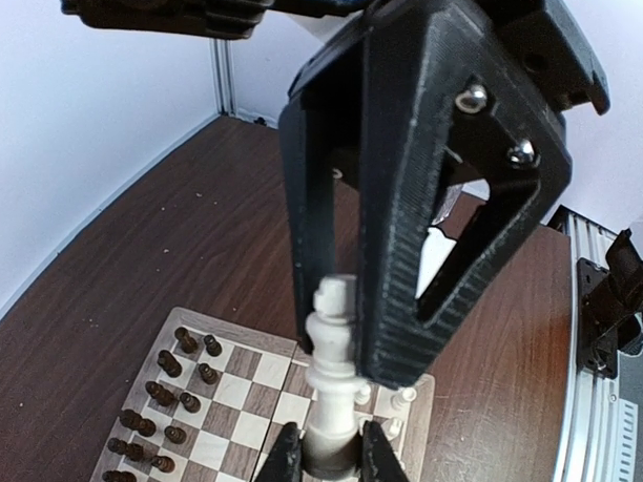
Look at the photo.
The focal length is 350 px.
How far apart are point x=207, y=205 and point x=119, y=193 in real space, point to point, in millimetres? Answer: Close to 179 millimetres.
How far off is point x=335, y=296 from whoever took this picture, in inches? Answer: Its depth is about 3.2 inches.
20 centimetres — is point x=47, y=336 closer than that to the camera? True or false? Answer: false
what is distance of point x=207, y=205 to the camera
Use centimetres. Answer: Looks like 50.5 centimetres.
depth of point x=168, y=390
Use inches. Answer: Somewhere near 11.8 inches.
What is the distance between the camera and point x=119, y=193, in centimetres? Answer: Estimated at 53.2 centimetres.
